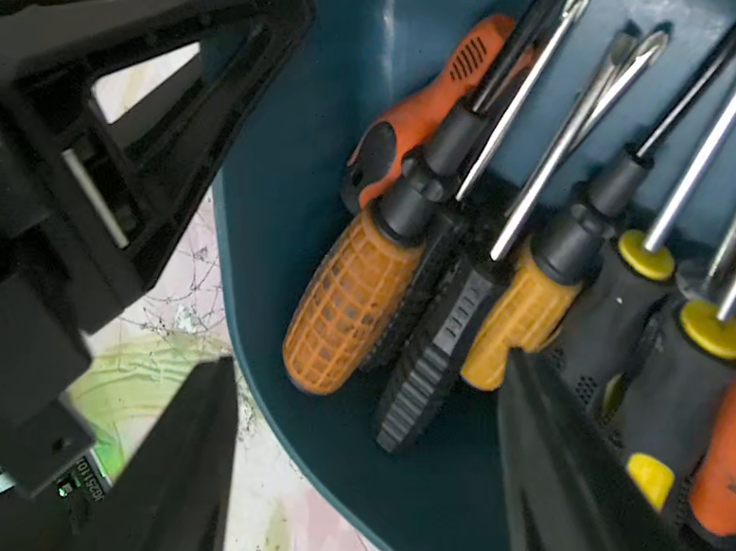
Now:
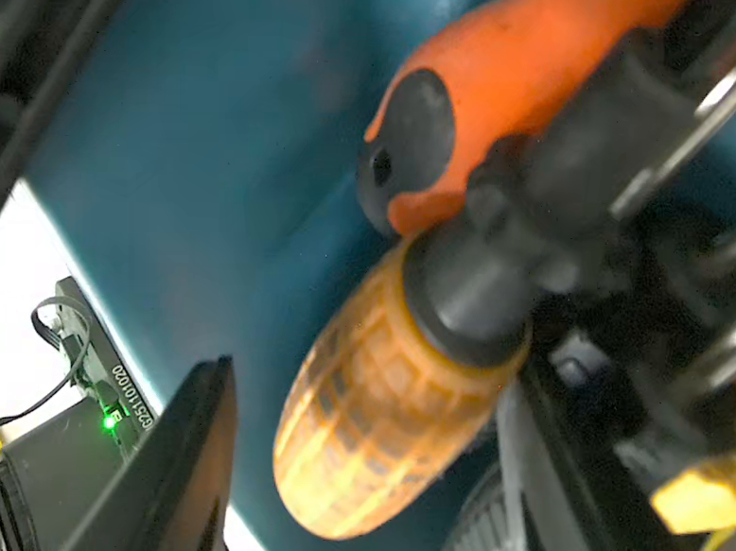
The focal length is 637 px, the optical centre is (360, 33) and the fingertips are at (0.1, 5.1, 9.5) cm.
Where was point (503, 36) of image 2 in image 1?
[418, 104]
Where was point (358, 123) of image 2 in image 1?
[343, 158]
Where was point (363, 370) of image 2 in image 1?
[349, 259]
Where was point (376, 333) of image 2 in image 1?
[357, 237]
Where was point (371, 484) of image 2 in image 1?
[346, 326]
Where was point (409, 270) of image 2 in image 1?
[373, 208]
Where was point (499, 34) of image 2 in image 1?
[416, 104]
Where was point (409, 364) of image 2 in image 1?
[372, 247]
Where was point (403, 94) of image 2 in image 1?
[372, 134]
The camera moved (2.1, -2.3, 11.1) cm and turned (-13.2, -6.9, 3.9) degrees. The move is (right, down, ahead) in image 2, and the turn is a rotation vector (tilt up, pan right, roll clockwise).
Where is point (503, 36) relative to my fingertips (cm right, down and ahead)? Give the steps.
Same point in image 1: (418, 104)
Lens distortion: small, but non-square pixels can throw off triangulation
Estimated depth ≈ 8.2 cm
Right of the camera = (x - centre x) × depth / focal length = (503 - 360) × 8.2 / 637 = 1.8 cm
Down from the camera = (y - centre y) × depth / focal length = (36 - 33) × 8.2 / 637 = 0.0 cm
From the fingertips = (right, down, depth) - fingertips = (1.8, 0.0, 8.2) - (0.1, 5.1, 9.5) = (1.7, -5.1, -1.3) cm
Between the fingers? no
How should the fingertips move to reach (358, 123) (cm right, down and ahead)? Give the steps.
Same point in image 1: (343, 158)
Lens distortion: small, but non-square pixels can throw off triangulation
Estimated depth ≈ 11.9 cm
Right of the camera = (x - centre x) × depth / focal length = (358 - 360) × 11.9 / 637 = 0.0 cm
Down from the camera = (y - centre y) × depth / focal length = (123 - 33) × 11.9 / 637 = 1.7 cm
From the fingertips = (right, down, depth) - fingertips = (0.0, 1.7, 11.9) - (0.1, 5.1, 9.5) = (-0.1, -3.4, 2.4) cm
Between the fingers? no
